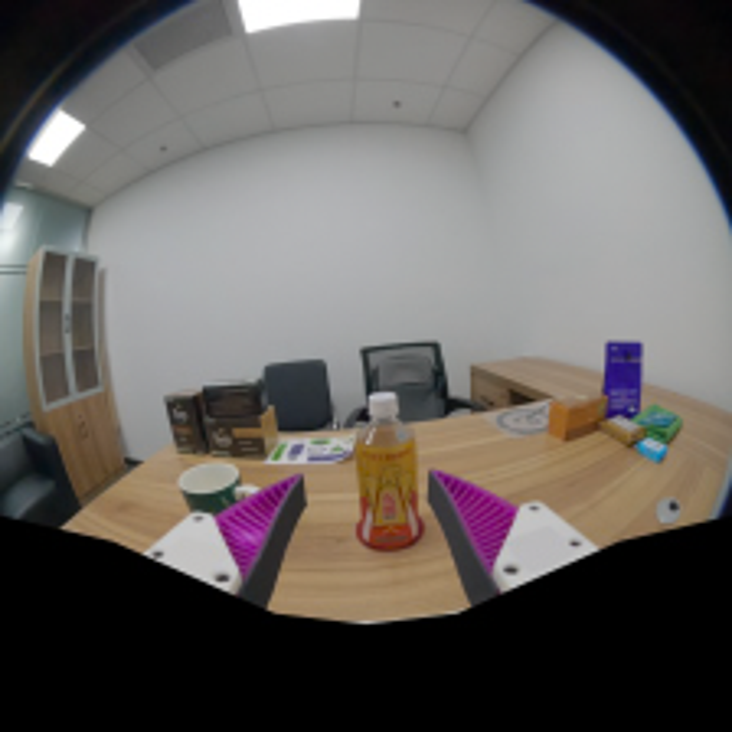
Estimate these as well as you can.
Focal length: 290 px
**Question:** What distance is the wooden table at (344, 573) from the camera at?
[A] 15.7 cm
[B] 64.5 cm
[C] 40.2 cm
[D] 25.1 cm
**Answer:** D

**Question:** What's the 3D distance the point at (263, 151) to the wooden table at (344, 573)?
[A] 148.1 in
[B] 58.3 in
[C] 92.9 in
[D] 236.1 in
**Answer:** C

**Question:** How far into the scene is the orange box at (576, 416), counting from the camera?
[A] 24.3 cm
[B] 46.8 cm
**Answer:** B

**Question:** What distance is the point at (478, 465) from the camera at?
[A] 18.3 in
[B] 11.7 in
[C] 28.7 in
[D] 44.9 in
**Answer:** A

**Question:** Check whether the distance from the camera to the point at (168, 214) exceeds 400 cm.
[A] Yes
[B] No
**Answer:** B

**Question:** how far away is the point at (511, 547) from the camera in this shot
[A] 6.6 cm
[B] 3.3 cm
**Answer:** A

